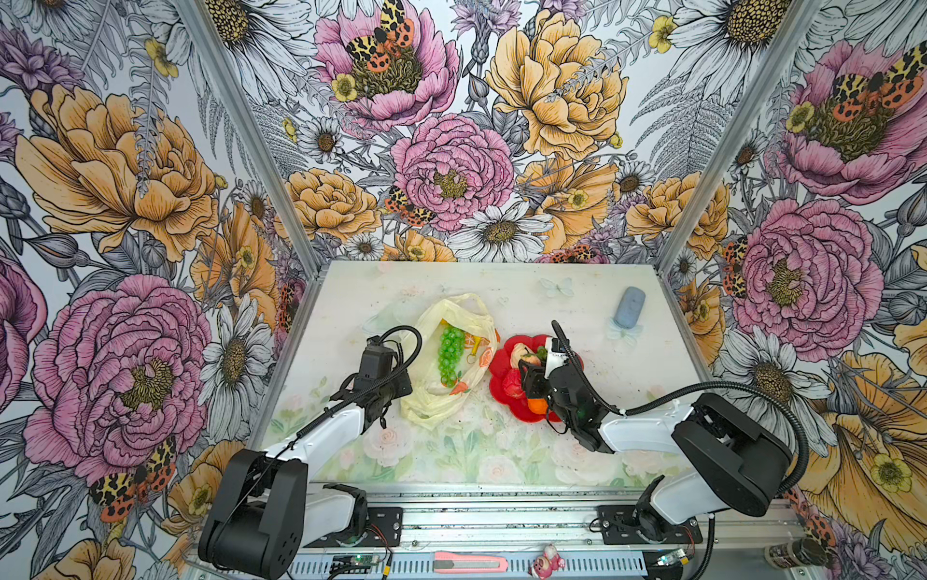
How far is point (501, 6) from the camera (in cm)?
74.6
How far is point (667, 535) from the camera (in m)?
0.691
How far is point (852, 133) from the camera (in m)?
0.652
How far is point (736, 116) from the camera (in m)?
0.893
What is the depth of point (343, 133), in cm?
93.1
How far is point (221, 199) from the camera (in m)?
0.824
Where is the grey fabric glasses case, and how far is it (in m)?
(628, 312), 1.087 m
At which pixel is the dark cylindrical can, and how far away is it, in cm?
(800, 552), 64.3 cm
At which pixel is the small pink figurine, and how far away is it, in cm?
(544, 566), 69.0 cm
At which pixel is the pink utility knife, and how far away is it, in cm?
(443, 562), 70.7 cm
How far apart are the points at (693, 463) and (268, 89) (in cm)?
110.4
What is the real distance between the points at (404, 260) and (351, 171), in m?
0.348
